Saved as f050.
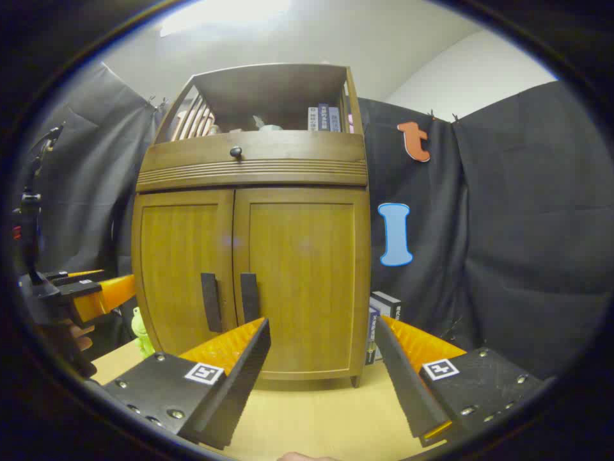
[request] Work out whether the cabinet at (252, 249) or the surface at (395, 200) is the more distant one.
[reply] Of the cabinet at (252, 249) and the surface at (395, 200), the camera is farther from the surface at (395, 200).
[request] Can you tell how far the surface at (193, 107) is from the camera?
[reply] The z-distance from the camera to the surface at (193, 107) is 58.8 centimetres.
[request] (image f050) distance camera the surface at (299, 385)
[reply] From where the picture was taken, the surface at (299, 385) is about 44.8 centimetres away.
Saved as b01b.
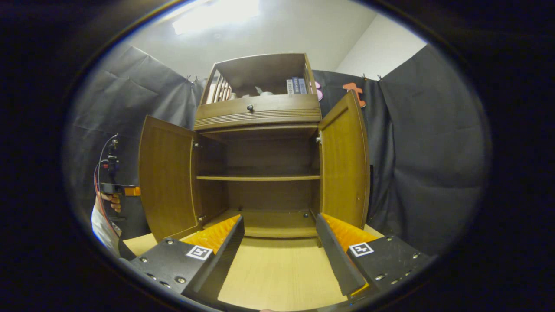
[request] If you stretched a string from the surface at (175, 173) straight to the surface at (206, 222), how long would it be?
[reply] Straight-line distance, the surface at (175, 173) to the surface at (206, 222): 34.7 centimetres.
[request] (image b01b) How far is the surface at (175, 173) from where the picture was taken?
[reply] The surface at (175, 173) is at a depth of 46.1 centimetres.
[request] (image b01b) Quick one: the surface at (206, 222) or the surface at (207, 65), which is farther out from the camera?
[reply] Of the surface at (207, 65) and the surface at (206, 222), the one with the larger depth is the surface at (207, 65).
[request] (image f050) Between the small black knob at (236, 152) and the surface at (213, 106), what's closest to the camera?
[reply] Weighing the small black knob at (236, 152) against the surface at (213, 106) for camera distance, the nearer is the small black knob at (236, 152).
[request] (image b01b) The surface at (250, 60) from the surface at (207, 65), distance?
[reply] Measured in 3D, the distance from the surface at (250, 60) to the surface at (207, 65) is 176.2 centimetres.
